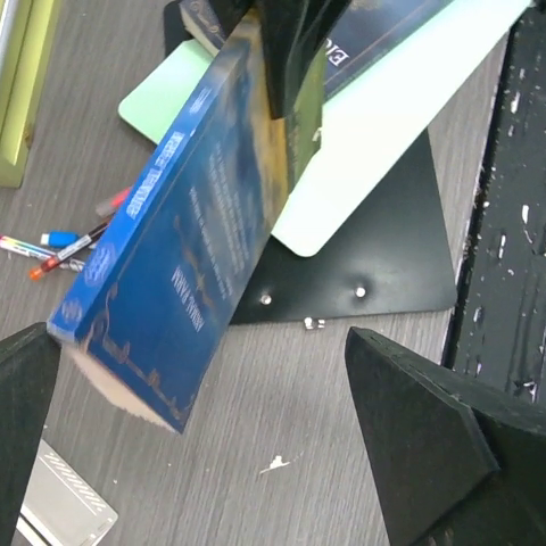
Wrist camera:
lateral move to align with the thick blue-spined paperback book near (143, 313): 2 cm left.
